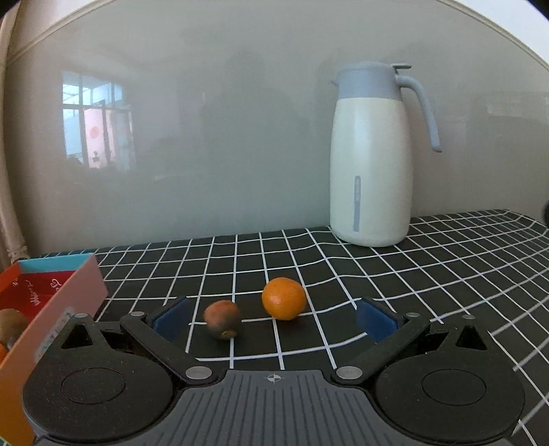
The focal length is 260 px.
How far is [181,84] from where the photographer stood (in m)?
0.350

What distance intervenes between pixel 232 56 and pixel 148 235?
0.346 meters

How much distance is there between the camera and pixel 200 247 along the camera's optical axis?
385 millimetres

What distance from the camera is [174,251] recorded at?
37.3 centimetres

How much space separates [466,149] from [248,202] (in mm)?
480

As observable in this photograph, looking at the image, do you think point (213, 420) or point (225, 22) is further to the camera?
point (225, 22)

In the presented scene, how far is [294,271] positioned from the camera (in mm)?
302

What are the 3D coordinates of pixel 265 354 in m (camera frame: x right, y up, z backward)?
(-0.008, -0.091, -0.186)

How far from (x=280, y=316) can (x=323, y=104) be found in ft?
1.117

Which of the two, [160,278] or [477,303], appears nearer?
[477,303]

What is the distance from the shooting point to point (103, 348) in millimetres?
63

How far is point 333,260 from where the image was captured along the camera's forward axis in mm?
312

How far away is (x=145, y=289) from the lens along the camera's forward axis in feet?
0.909

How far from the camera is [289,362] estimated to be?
17.7 cm

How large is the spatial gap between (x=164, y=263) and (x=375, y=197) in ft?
0.987

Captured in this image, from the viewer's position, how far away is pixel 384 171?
0.990ft

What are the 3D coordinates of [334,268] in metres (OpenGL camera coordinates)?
(0.070, -0.036, -0.296)

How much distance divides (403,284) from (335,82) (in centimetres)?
30.0

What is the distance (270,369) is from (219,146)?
0.340m

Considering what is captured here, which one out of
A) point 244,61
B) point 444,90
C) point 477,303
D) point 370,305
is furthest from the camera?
point 444,90

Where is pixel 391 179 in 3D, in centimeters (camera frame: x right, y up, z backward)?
(15.3, 7.5, -30.5)

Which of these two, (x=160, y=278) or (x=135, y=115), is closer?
(x=160, y=278)

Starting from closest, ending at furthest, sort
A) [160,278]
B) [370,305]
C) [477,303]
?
[370,305]
[477,303]
[160,278]
